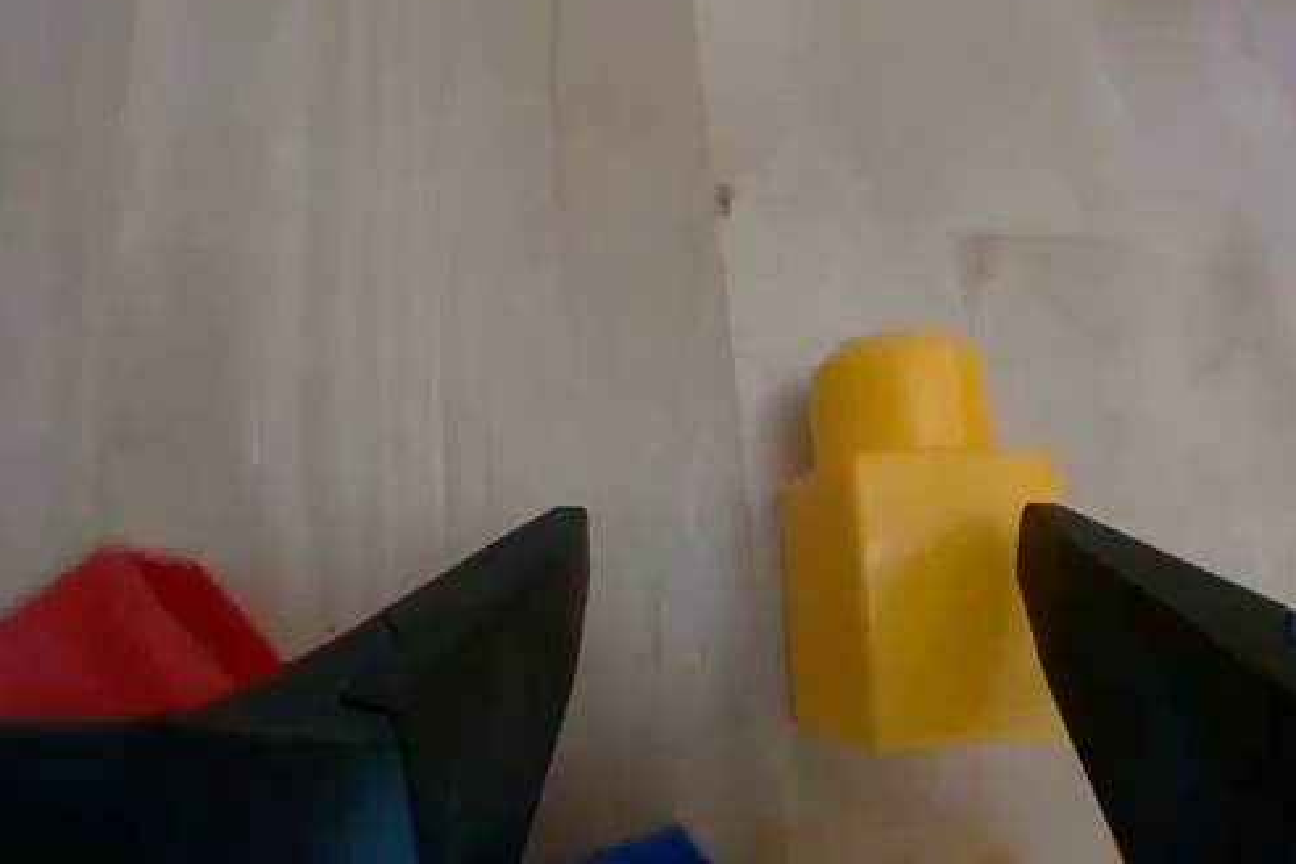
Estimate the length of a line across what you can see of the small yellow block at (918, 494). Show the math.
True size ≈ 5.7 cm
Endpoints: (915, 330), (924, 748)
Apparent size = √((924 − 915)² + (748 − 330)²) = 418 px
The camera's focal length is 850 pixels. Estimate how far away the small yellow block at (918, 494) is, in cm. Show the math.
Depth = focal length × true size / apparent size = 850 × 5.7 / 418 = 11.6 cm
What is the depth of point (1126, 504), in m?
0.158
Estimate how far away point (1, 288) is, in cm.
11.9
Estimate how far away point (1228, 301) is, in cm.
17.7
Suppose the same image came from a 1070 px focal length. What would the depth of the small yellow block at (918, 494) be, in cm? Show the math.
Depth = focal length × true size / apparent size = 1070 × 5.7 / 418 = 14.6 cm
